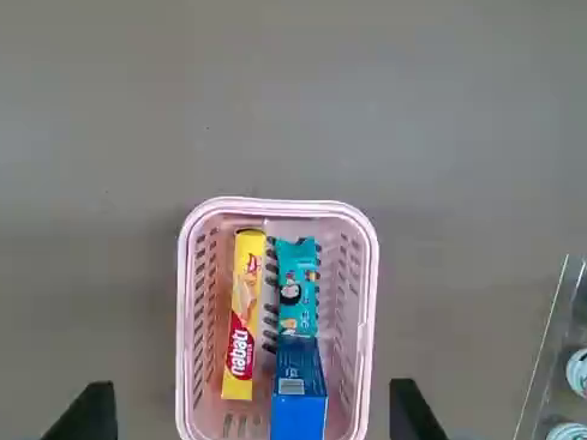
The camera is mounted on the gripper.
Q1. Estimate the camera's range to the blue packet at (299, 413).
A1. 45 cm.

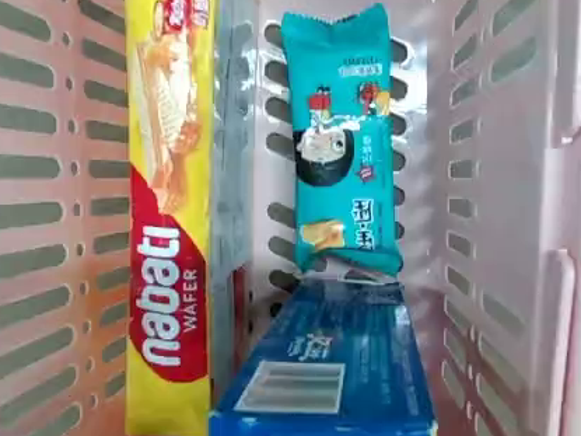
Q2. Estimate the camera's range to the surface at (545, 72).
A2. 15 cm.

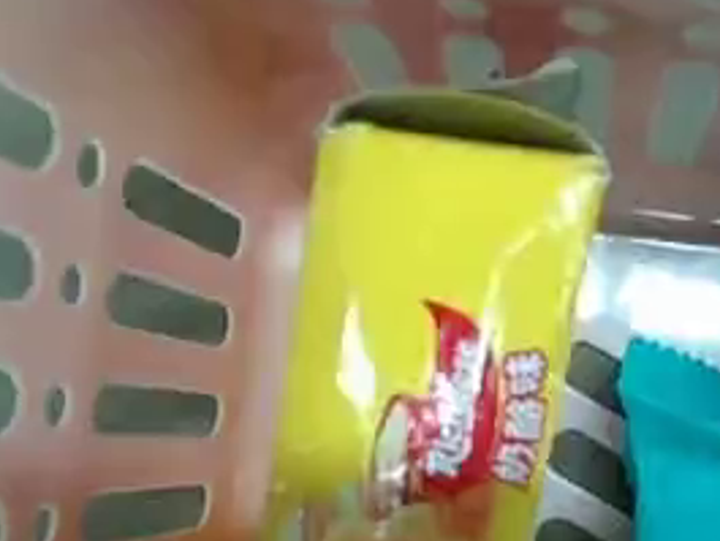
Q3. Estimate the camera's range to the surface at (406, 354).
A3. 11 cm.

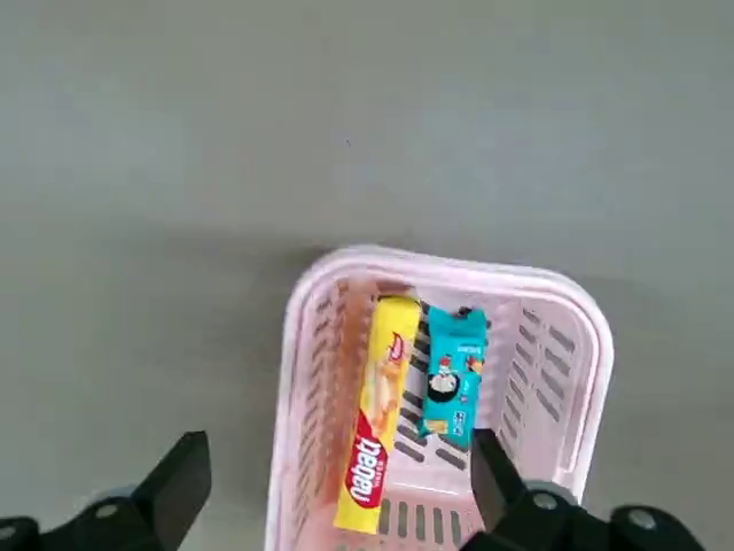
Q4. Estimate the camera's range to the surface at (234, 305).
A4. 44 cm.

